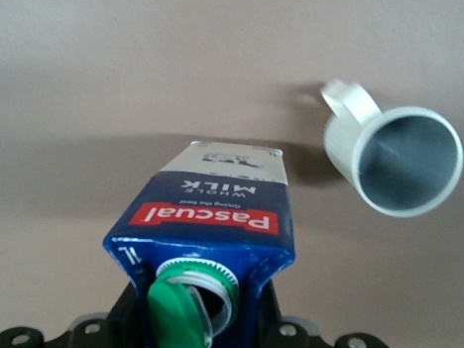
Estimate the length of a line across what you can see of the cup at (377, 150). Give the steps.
Physical size ≈ 11.9 cm
Opposite edges: (324, 132), (458, 179)
Apparent size = √((458 - 324)² + (179 - 132)²) = 142 px
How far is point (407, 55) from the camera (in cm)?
35.3
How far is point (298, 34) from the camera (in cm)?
34.8
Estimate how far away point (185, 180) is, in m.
0.17
